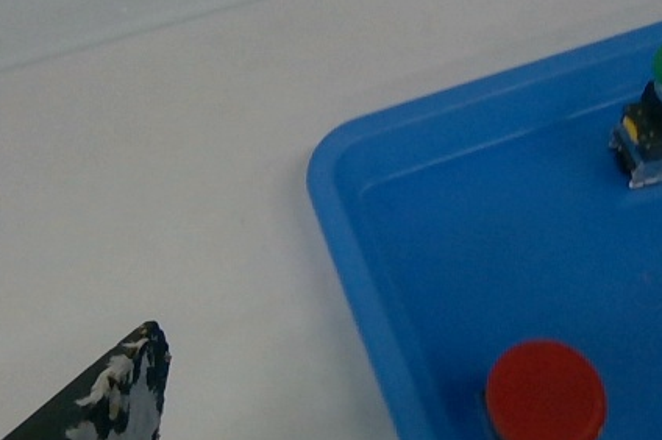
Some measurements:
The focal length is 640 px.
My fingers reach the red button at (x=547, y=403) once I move 4.6 cm to the right, 8.9 cm down and 6.8 cm forward.
